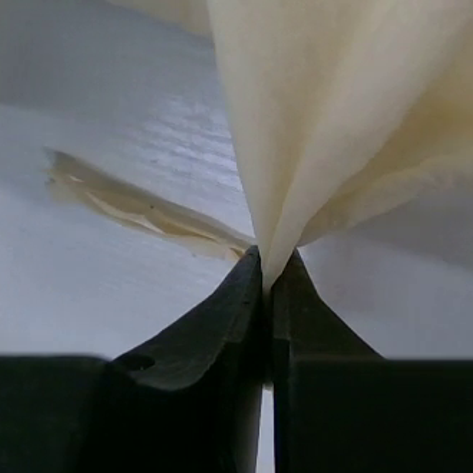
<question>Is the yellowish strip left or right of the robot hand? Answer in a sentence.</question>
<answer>Relative to the end effector, the yellowish strip falls on the left.</answer>
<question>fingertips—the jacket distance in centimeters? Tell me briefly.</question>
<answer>The jacket lies roughly 7.6 centimeters from the fingertips.</answer>
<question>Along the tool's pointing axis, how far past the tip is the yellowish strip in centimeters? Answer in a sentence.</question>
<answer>The yellowish strip lies ahead of the gripper tips, along the gripper axis, by 2.9 centimeters.</answer>
